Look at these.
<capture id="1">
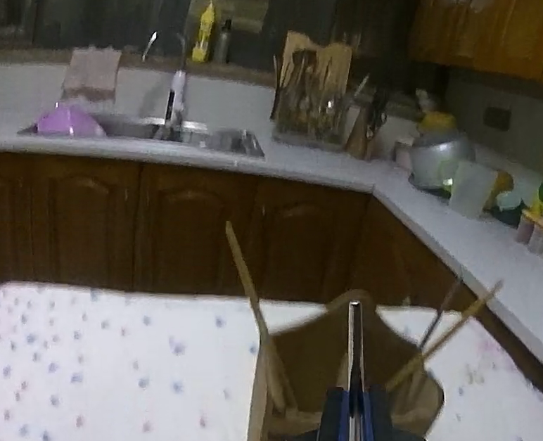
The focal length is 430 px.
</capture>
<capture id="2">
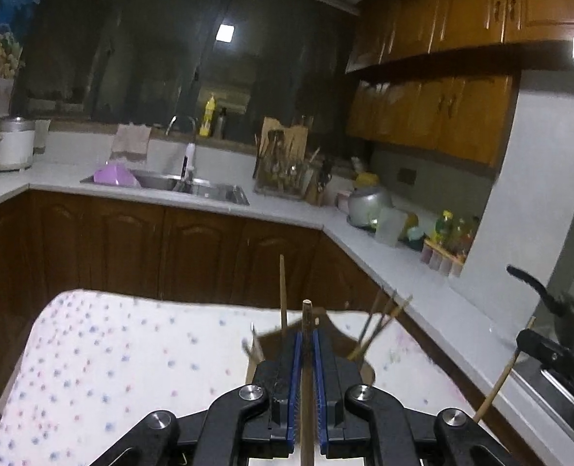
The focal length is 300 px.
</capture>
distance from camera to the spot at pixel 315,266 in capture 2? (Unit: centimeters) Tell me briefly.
141 centimetres.
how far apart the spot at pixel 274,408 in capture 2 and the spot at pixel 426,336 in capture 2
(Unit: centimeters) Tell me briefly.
About 72 centimetres, straight-line.
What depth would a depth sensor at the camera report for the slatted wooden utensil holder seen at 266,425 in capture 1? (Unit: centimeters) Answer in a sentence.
It's roughly 29 centimetres from the lens.
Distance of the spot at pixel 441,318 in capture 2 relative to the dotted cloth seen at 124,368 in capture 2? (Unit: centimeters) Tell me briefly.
Estimated: 75 centimetres.
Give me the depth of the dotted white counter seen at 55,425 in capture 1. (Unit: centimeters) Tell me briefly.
Depth: 36 centimetres.
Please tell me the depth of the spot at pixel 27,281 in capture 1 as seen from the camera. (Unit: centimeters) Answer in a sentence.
It's about 129 centimetres away.
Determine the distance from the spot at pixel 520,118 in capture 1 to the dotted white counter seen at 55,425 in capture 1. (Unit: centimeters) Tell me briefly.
About 168 centimetres apart.
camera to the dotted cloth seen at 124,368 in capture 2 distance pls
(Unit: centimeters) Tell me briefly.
38 centimetres.
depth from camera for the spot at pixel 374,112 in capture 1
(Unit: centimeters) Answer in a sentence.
It's roughly 160 centimetres from the lens.
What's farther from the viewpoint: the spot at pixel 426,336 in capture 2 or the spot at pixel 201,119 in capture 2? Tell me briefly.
Probably the spot at pixel 201,119 in capture 2.
